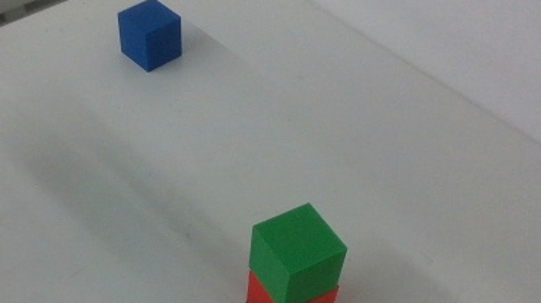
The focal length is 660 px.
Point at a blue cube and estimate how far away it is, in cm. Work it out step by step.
Pixel: (149, 22)
Opposite edges: (136, 4), (165, 63)
Size in pixels = sqrt((165 - 136)**2 + (63 - 4)**2) = 66 px
True size ~ 6.9 cm
Distance = focal length * true size / size in pixels = 660 * 6.9 / 66 = 69.0 cm
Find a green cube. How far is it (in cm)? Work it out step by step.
Pixel: (298, 249)
Opposite edges: (255, 275), (337, 236)
Size in pixels = sqrt((337 - 255)**2 + (275 - 236)**2) = 91 px
True size ~ 6.9 cm
Distance = focal length * true size / size in pixels = 660 * 6.9 / 91 = 50.0 cm
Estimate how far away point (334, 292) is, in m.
0.513
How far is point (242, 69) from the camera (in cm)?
74.2
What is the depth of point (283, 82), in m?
0.733
